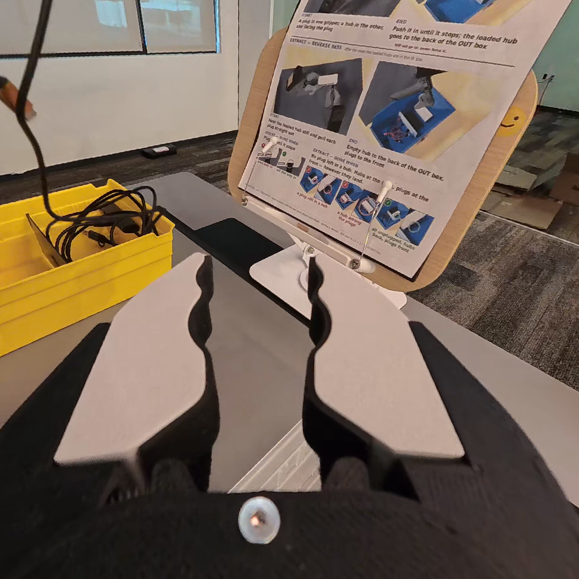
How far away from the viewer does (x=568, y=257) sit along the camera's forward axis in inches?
86.12

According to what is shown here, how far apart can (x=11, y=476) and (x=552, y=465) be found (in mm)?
483

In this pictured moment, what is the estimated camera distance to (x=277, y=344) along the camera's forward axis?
476 millimetres

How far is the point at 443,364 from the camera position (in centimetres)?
8.4

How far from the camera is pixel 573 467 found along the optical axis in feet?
1.288

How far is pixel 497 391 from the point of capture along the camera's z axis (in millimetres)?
456

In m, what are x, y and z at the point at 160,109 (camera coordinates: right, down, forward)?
(-1.137, -1.563, 2.907)

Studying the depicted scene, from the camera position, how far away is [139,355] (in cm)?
8.2

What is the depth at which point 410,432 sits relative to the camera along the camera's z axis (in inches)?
2.72

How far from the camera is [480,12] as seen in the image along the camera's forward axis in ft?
1.049

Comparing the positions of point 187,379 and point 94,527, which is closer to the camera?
point 94,527

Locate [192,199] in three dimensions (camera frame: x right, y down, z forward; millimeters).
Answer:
(-227, -207, 780)

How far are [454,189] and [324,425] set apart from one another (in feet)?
1.082

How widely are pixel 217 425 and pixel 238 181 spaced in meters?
0.479

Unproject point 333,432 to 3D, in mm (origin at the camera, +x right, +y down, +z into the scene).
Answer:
(8, 28, 72)

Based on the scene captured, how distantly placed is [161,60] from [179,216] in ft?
9.130

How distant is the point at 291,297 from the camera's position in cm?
54.5

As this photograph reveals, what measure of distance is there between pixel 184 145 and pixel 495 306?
9.451 ft
